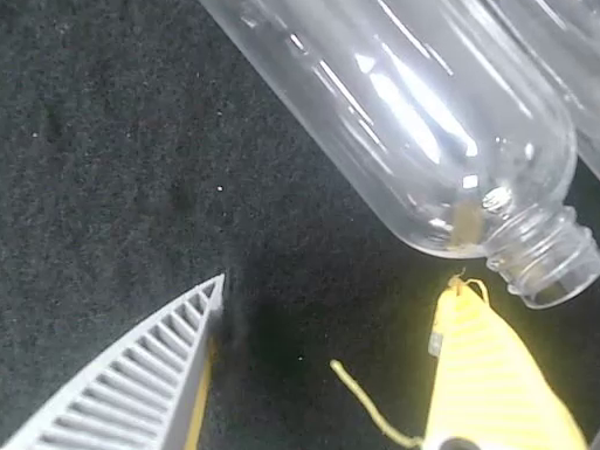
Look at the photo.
| depth at the surface at column 400, row 392 | 13.3 cm |
| the surface at column 241, row 424 camera range | 13.5 cm |
| the surface at column 91, row 196 distance to camera | 14.0 cm |
| the surface at column 30, row 118 depth value | 14.2 cm |
| nearest to cam (the surface at column 185, row 124|the surface at column 184, row 434) | the surface at column 184, row 434 |
| measured depth of the surface at column 184, row 90 | 14.0 cm |
